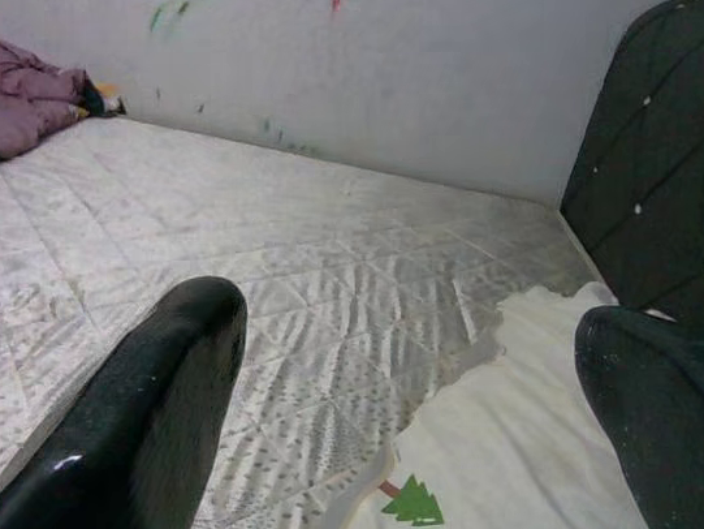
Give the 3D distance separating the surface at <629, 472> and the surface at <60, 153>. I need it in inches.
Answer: 53.6 inches.
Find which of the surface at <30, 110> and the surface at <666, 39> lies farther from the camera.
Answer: The surface at <30, 110>.
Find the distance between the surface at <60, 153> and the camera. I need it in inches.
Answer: 48.0 inches.
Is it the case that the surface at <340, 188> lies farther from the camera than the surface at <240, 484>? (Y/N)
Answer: Y.
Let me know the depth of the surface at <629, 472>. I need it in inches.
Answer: 3.2 inches.
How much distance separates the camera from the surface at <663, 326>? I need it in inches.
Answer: 3.2 inches.
